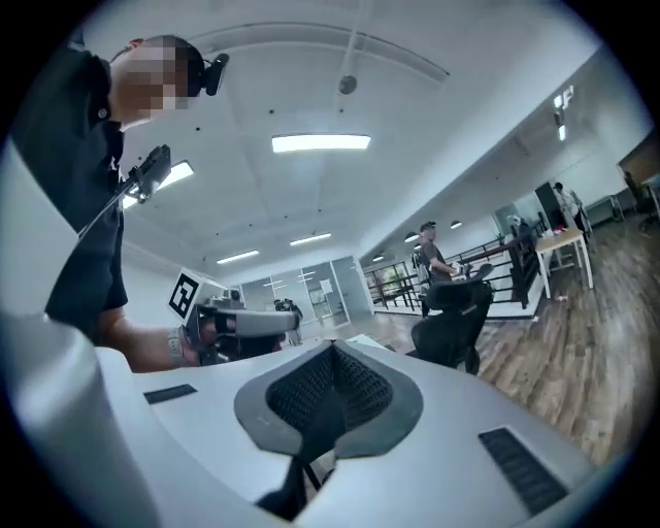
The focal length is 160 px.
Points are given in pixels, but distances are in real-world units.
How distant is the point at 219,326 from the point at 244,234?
4807 mm

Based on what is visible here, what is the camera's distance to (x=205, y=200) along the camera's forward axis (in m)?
2.597

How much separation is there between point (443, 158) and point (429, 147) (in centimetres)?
36.8

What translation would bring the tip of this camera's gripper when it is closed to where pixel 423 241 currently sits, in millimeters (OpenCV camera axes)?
(1232, -350, 1829)

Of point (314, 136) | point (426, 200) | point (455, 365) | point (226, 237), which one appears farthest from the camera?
point (226, 237)

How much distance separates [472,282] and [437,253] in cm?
156.5

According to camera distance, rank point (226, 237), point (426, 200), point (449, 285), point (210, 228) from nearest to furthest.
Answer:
1. point (449, 285)
2. point (426, 200)
3. point (210, 228)
4. point (226, 237)

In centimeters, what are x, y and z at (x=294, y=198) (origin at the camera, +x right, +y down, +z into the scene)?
(-93.4, -157.5, 354.1)

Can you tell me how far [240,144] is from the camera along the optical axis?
74.26 inches

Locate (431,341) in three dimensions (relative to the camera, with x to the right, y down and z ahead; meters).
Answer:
(0.461, 0.367, 0.614)

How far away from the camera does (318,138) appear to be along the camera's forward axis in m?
1.484

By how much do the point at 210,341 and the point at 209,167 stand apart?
3.199 meters

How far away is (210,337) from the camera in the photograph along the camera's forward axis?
0.162m

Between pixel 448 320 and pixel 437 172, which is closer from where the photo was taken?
pixel 448 320

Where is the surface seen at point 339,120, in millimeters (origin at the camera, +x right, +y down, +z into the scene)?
(107, -2305, 1974)

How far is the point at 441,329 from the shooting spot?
0.585 metres

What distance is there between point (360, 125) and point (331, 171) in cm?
113.2

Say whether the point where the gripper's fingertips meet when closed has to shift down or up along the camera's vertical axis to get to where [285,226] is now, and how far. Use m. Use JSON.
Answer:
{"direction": "up", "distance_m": 1.176}

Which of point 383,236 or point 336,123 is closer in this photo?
point 336,123

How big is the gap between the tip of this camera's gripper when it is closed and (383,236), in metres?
4.263

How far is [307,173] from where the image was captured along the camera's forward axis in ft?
9.684

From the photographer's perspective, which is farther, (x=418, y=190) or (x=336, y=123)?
(x=418, y=190)

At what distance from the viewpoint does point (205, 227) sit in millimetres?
3306

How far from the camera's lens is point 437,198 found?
235.0cm

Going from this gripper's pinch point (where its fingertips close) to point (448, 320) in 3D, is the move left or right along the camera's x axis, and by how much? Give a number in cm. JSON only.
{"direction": "right", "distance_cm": 50.9}

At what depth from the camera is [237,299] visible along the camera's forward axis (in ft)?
0.768

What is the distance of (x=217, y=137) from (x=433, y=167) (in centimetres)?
346.5
